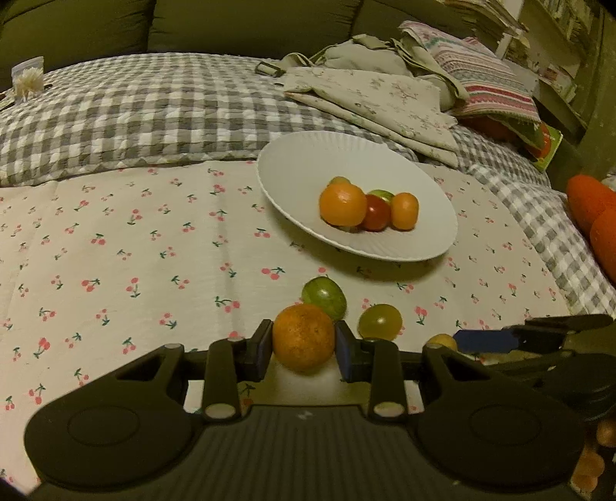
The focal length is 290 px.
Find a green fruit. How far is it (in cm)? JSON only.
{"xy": [322, 293], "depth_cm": 20.1}
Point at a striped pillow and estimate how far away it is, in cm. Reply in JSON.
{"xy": [497, 94], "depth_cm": 46.1}
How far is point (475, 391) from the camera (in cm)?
6.0
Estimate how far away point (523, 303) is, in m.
0.262
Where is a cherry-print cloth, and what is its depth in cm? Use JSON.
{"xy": [116, 265], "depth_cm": 19.7}
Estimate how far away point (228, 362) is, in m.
0.087
